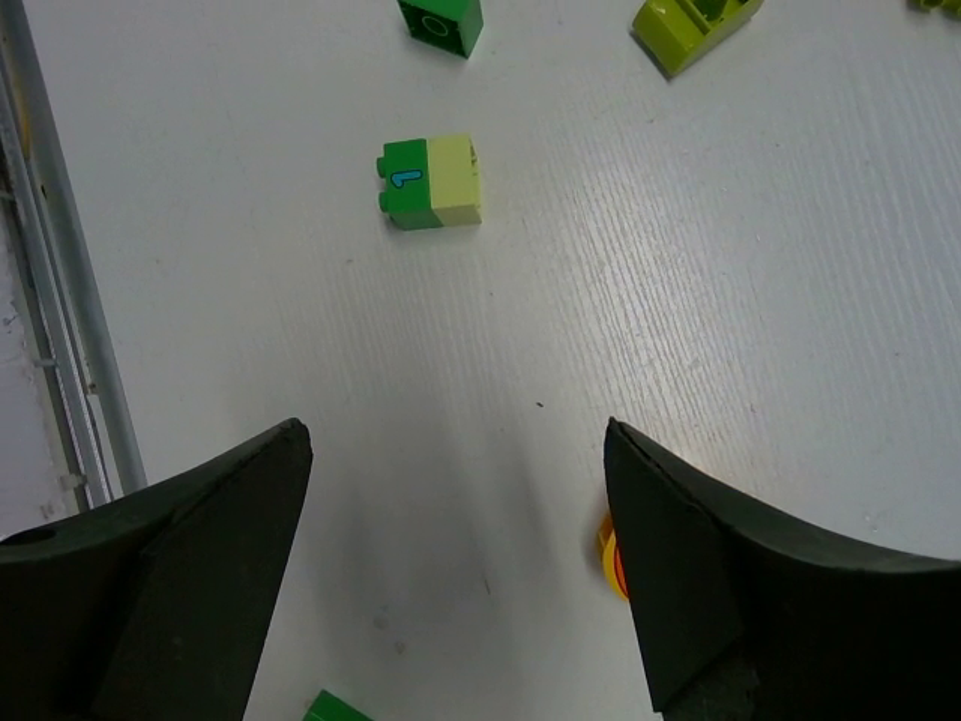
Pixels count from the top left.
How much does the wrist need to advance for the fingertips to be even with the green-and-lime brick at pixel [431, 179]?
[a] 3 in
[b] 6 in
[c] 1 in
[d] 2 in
[b]
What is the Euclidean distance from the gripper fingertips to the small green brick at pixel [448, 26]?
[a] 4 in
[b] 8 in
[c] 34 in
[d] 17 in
[b]
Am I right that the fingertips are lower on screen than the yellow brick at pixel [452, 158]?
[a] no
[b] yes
[b]
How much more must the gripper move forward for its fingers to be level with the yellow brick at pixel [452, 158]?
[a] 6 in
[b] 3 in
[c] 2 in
[a]
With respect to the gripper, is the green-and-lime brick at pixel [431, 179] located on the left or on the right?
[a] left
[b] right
[a]
